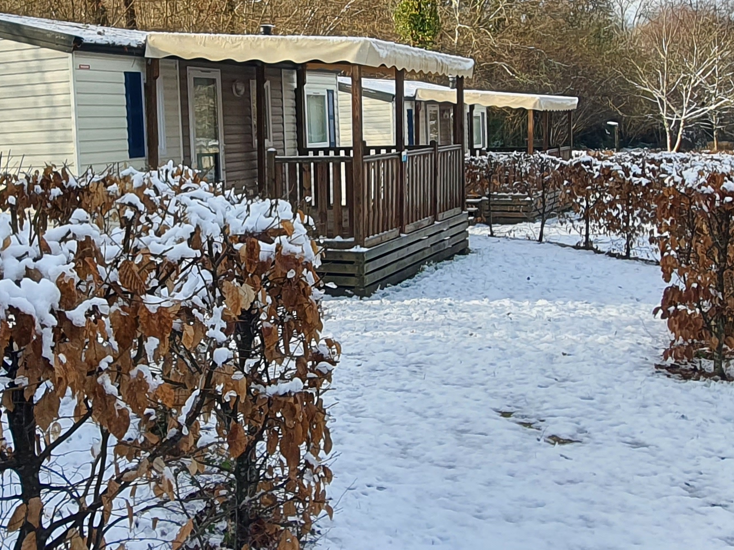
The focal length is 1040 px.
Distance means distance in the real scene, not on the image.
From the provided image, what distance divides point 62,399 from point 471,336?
6.40 metres

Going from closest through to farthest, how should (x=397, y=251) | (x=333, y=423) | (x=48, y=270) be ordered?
(x=48, y=270), (x=333, y=423), (x=397, y=251)

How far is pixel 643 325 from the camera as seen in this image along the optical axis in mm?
9176

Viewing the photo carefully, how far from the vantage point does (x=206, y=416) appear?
3227 millimetres

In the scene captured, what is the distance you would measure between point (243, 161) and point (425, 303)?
6875mm

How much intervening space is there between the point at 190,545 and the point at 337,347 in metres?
0.84

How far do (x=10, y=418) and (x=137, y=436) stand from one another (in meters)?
0.51

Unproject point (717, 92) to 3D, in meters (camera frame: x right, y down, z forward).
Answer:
(11.10, -6.05, 35.12)

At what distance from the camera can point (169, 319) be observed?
2387 millimetres

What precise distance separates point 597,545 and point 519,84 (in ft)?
108

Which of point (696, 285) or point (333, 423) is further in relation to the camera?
point (696, 285)

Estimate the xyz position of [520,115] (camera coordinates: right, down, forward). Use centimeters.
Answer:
(551, -607, 3965)

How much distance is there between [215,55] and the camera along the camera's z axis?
12.0 meters

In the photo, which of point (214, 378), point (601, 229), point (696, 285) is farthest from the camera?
point (601, 229)

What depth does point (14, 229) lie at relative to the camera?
2.74 meters

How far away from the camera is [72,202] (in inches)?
251

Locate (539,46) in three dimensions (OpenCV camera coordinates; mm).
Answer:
(5413, -7577, 34556)

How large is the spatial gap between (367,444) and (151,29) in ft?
53.4

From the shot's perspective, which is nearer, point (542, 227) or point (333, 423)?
point (333, 423)

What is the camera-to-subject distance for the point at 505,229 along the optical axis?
18331 millimetres

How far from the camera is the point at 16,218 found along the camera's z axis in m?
3.08

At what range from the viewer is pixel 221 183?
8504mm

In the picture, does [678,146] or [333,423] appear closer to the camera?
[333,423]
